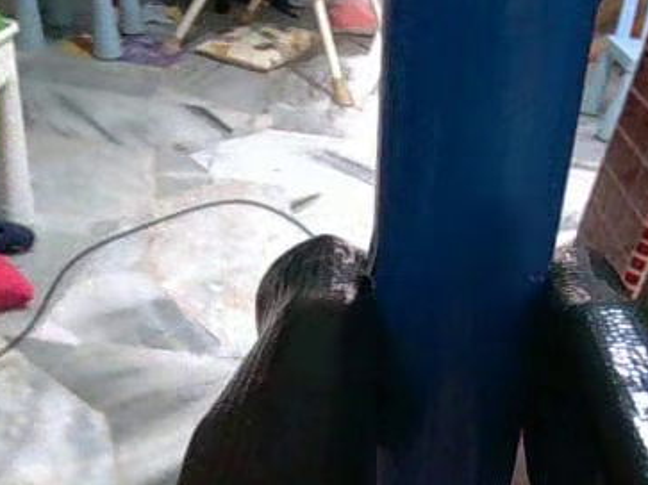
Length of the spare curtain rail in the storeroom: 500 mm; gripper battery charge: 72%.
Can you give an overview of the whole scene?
A dark blue object fills much of the view between two black, textured gripper fingers. Behind it is a pale patterned floor with a thin cable curving across it. Furniture legs are visible towards the back, and there is something red at the left edge.
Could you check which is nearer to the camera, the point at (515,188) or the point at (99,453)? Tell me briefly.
The point at (515,188), it seems.
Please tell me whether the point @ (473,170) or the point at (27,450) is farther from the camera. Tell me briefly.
It's the point at (27,450).
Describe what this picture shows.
A wide dark blue upright object stands between two black gripper fingers, with a pale stone-like floor and furniture legs behind it.
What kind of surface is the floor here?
Pale, irregular stone-like tiles
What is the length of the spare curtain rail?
The spare curtain rail is 500 mm long.
